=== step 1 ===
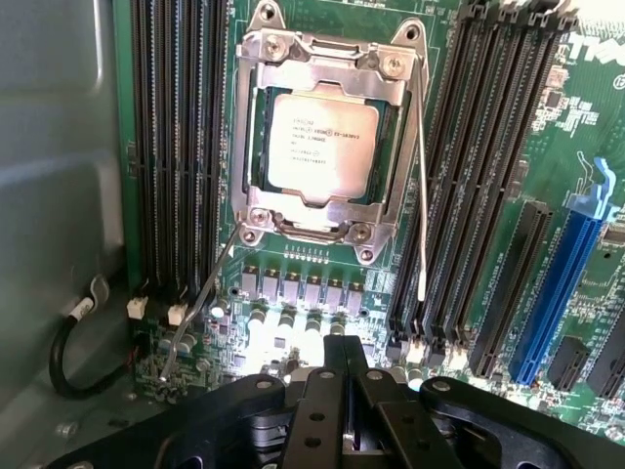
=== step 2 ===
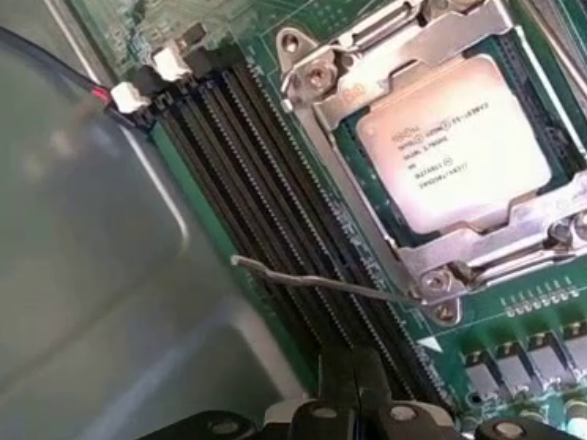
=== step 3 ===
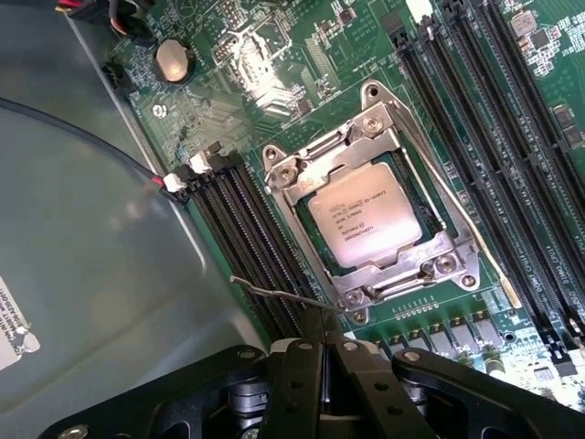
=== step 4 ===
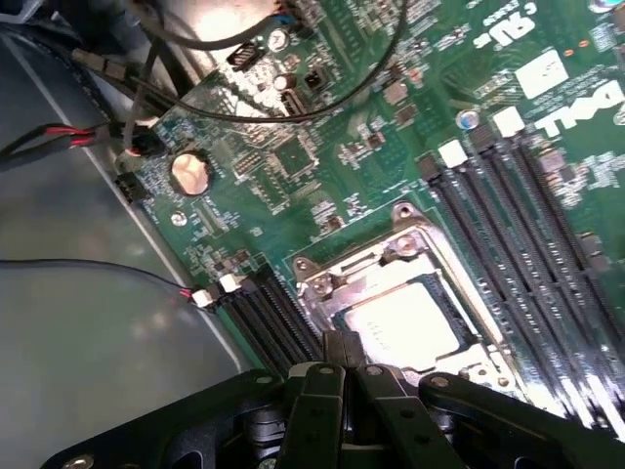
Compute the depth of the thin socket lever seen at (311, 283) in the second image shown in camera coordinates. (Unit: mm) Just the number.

206

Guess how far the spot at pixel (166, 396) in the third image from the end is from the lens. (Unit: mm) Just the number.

186

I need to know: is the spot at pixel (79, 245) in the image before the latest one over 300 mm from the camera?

No.

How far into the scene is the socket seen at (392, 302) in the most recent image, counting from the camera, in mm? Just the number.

176

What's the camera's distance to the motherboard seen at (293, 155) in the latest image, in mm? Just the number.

174

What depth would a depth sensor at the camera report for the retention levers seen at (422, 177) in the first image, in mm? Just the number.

163

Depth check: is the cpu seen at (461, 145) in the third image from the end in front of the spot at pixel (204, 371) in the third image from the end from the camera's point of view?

Yes.

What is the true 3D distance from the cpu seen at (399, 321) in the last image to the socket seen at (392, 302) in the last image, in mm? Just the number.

10

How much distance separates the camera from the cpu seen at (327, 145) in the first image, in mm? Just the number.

158

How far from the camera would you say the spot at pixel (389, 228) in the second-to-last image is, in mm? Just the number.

162

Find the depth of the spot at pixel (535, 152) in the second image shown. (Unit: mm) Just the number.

158

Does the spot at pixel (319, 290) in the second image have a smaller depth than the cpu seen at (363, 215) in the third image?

No.

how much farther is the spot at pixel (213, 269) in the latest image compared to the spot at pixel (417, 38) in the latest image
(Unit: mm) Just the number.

66

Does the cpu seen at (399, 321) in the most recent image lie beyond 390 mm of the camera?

No.

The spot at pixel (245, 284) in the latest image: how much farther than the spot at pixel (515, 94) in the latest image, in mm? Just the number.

41

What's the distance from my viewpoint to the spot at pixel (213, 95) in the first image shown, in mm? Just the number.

161

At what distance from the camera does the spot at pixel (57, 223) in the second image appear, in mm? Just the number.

176

